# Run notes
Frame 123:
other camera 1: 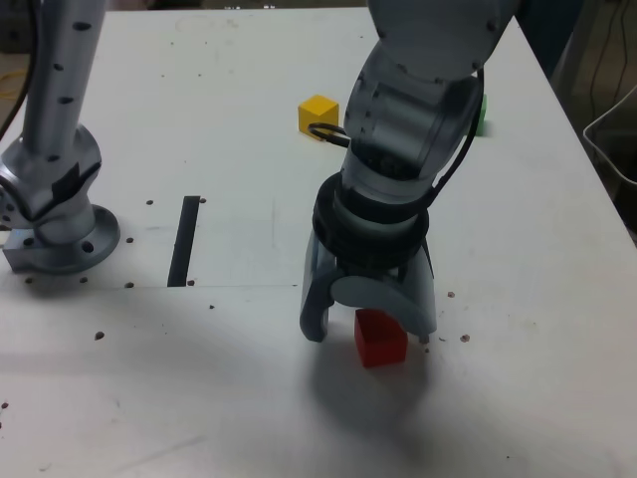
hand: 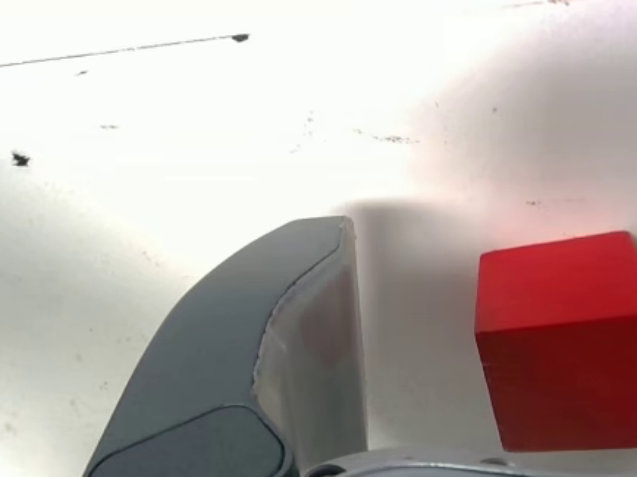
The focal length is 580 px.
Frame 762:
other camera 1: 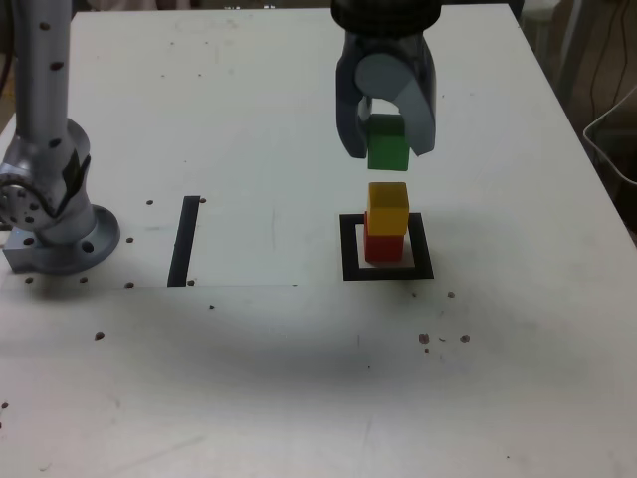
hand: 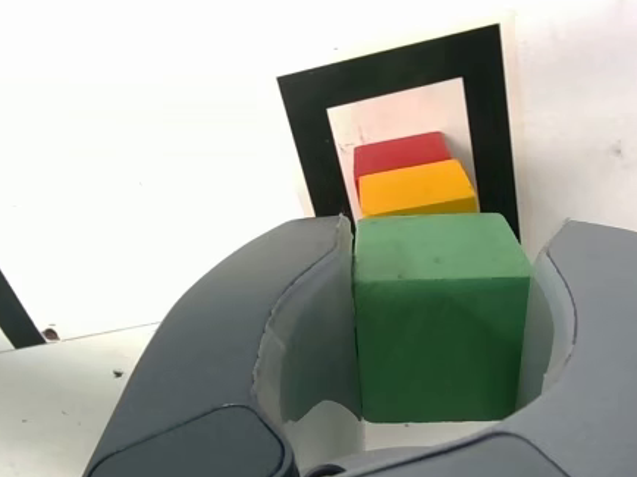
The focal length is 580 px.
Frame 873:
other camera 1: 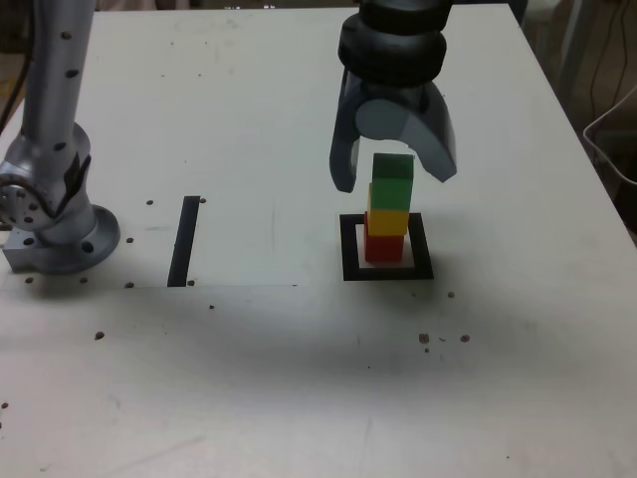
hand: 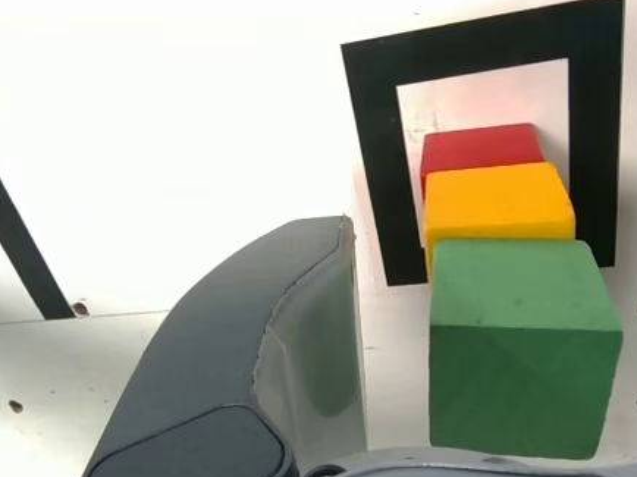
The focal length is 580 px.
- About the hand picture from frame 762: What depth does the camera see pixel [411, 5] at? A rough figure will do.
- Pixel [411, 5] sits about 24 cm away.
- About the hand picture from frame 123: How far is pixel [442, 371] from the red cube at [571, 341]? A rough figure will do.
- Around 7 cm, point to point.
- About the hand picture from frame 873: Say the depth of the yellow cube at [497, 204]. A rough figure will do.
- Maybe 16 cm.
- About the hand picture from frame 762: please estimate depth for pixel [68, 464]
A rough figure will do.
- Roughly 37 cm.
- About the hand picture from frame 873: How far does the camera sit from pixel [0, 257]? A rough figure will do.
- Approximately 30 cm.
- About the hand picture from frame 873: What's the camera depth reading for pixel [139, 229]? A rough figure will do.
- Looks like 27 cm.
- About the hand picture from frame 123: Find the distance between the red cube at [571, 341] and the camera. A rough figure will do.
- The depth is 12 cm.
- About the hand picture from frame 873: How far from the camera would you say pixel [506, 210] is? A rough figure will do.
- That's 16 cm.
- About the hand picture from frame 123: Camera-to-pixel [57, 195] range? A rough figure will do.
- I'd say 20 cm.
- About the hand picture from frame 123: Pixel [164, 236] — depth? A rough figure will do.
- Its depth is about 19 cm.
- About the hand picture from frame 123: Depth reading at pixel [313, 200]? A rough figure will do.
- Estimated at 17 cm.
